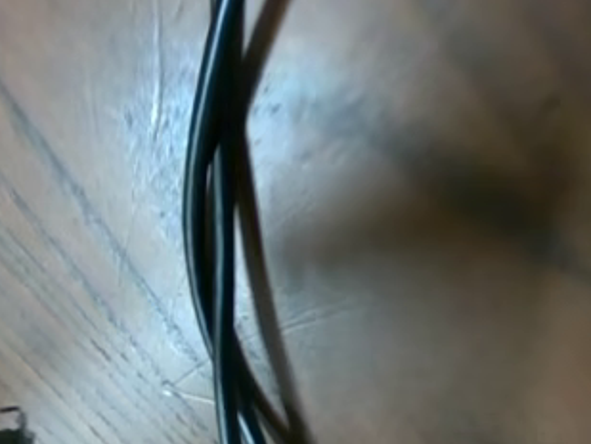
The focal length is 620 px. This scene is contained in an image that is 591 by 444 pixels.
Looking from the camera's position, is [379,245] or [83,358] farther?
[83,358]

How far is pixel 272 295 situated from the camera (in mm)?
132

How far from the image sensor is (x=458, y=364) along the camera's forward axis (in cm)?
12.3

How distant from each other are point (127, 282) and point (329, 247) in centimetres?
5.0

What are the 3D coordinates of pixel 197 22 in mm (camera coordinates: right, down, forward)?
(-18, -37, 118)

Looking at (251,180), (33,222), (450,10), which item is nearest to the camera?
(450,10)

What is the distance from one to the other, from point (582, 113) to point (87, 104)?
9.5 cm

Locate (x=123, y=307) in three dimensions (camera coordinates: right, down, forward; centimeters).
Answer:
(-4.0, 2.0, 14.5)

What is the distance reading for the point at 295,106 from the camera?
0.385ft

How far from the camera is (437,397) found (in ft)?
0.42

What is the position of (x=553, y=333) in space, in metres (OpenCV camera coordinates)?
(0.049, 0.021, 0.115)

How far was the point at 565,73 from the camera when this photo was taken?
0.10 m

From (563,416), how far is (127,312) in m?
0.10

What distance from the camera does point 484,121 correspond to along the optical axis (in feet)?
0.35

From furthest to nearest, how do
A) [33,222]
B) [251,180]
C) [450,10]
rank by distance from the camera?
[33,222]
[251,180]
[450,10]

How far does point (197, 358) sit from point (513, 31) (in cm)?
9.5

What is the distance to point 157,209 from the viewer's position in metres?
0.13

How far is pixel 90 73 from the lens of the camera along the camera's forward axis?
0.13 m

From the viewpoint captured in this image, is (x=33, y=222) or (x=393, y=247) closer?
(x=393, y=247)

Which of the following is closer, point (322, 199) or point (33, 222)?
point (322, 199)

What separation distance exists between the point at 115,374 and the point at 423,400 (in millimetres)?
76

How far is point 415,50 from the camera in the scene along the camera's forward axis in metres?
0.11

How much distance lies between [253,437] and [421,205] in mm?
69
